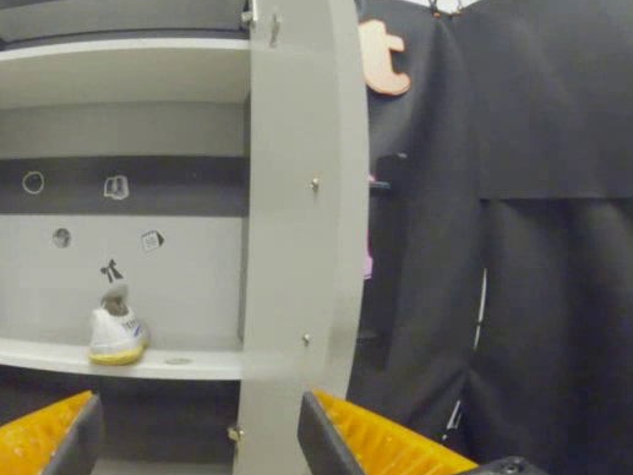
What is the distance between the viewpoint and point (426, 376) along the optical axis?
1142 mm

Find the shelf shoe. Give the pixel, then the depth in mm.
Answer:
(116,337), 407 mm

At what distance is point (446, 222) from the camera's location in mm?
1101

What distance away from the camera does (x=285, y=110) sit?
27.7cm

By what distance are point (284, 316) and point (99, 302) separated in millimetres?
521

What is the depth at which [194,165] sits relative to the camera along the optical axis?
0.667 metres

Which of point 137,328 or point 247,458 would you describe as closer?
point 247,458

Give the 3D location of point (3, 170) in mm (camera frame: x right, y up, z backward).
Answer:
(-568, 152, -547)

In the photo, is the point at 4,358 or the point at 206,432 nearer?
the point at 4,358

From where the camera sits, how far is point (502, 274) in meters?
1.058

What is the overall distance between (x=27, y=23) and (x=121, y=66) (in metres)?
0.273

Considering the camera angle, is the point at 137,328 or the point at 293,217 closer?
the point at 293,217

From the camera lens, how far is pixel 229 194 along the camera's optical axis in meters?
0.688

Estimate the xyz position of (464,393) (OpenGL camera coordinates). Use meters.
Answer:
(0.548, -0.578, -1.187)

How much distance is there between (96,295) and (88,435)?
617 mm

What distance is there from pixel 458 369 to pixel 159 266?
100.9 cm

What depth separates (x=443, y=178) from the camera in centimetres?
109.0

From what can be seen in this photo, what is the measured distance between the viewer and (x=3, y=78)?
386mm
